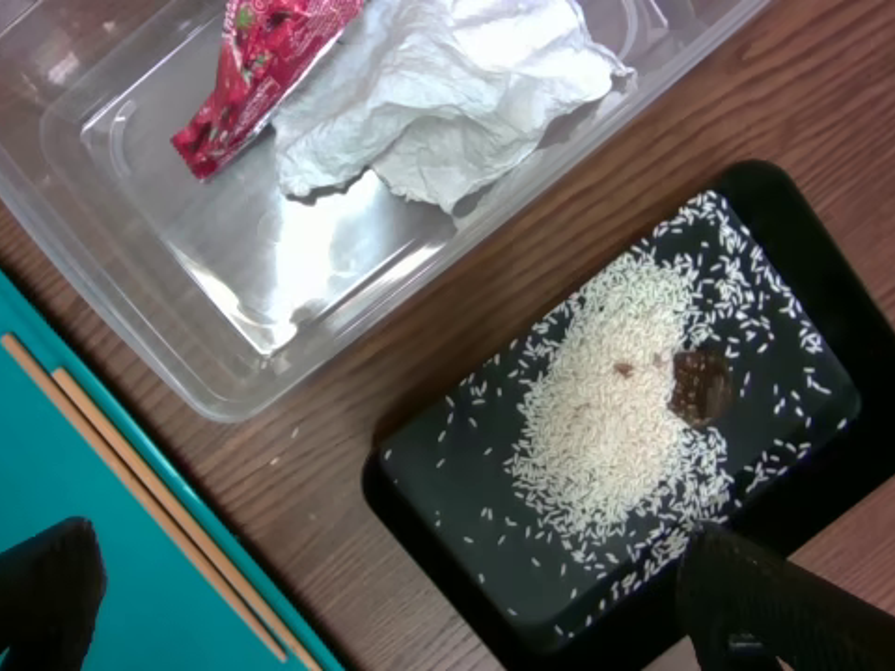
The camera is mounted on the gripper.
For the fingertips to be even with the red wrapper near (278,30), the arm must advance 0.246 m.
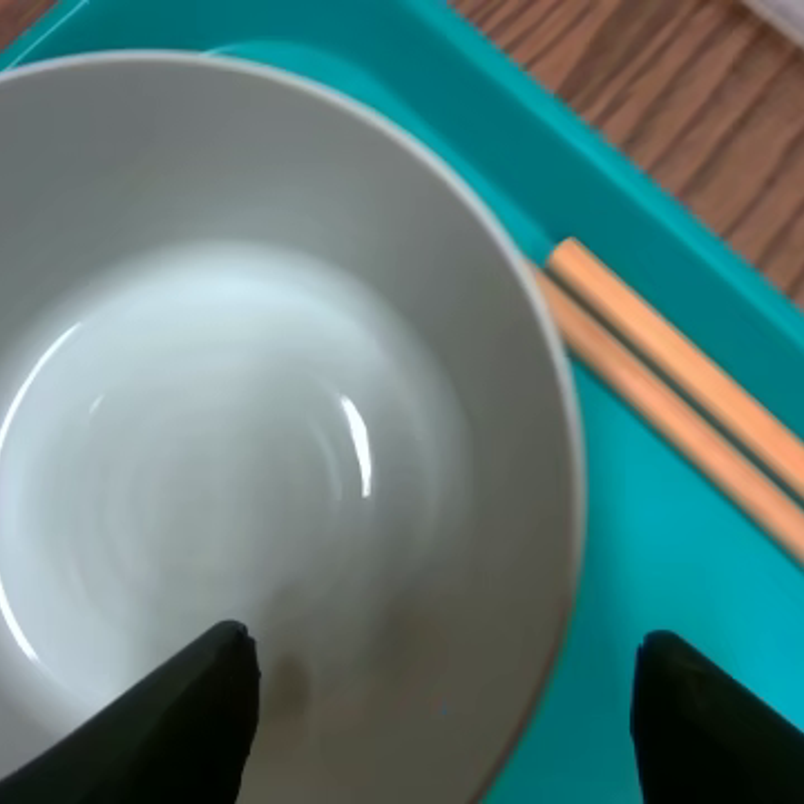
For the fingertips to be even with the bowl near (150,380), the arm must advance 0.050 m.
